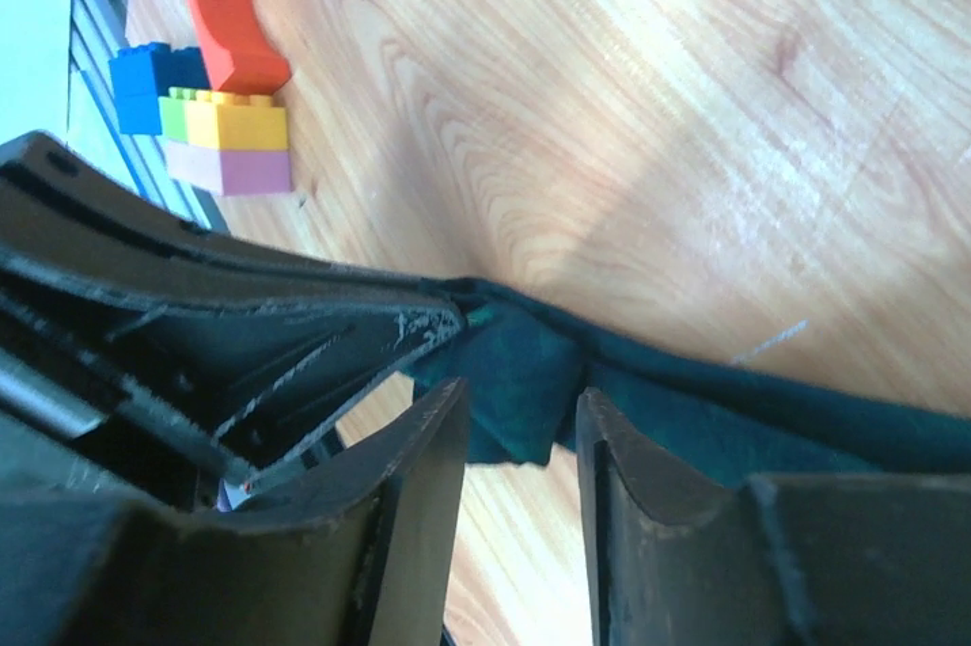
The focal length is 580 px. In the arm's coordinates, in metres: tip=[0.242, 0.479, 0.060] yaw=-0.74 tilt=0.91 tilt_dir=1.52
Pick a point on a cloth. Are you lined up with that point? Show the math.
Cloth: pixel (742, 421)
Going straight down, the gripper lands at: (601, 360)
Offset right in the image ≈ 0.045 m
Offset up in the image ≈ -0.008 m
Image right, in the arm's axes = (cos(yaw), sin(yaw)) = (cos(-0.74), sin(-0.74)) = (0.738, -0.674)
Image up, in the arm's axes = (-sin(yaw), cos(yaw)) = (0.674, 0.738)
Move = offset right × image right + offset up × image up = 0.045 × (0.738, -0.674) + (-0.008) × (0.674, 0.738) = (0.028, -0.036) m
New position = tip + move = (0.242, 0.479) + (0.028, -0.036) = (0.270, 0.443) m
Distance to move = √(0.028² + (-0.036)²) = 0.046 m
Lined up (within 0.02 m)? 0.046 ≥ 0.02, so no
